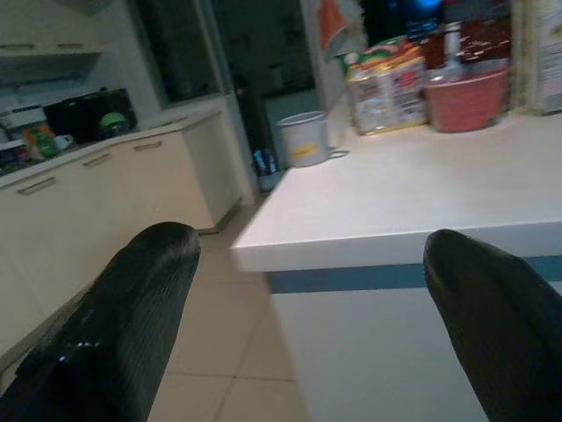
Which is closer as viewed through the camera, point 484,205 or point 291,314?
point 484,205

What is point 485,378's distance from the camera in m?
0.074

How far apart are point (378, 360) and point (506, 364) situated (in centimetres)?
38.0

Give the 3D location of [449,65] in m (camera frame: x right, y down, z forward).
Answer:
(0.289, -0.255, 0.628)

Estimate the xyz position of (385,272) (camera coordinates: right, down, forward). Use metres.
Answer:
(0.098, 0.062, 0.352)

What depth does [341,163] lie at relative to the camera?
57.3 centimetres

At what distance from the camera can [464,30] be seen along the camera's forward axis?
1.972 feet

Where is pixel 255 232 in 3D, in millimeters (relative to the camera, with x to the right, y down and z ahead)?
(-33, 25, 408)

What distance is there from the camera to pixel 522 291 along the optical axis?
6.6 cm

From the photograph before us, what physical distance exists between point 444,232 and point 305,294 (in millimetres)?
316

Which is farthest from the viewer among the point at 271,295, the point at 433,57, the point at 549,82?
the point at 433,57

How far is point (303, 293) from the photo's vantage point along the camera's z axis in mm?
399

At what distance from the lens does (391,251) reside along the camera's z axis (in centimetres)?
33.3

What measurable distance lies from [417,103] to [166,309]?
676 mm

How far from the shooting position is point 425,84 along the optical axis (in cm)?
64.2

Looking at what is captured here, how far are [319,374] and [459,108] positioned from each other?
17.38 inches

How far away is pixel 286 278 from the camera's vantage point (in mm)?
397

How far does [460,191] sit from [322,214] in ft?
0.489

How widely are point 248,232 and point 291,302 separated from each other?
0.094 metres

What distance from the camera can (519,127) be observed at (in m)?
0.528

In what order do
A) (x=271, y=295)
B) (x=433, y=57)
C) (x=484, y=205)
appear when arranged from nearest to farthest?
(x=484, y=205) < (x=271, y=295) < (x=433, y=57)

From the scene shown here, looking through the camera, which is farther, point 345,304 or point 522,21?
point 522,21

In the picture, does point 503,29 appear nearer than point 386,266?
No
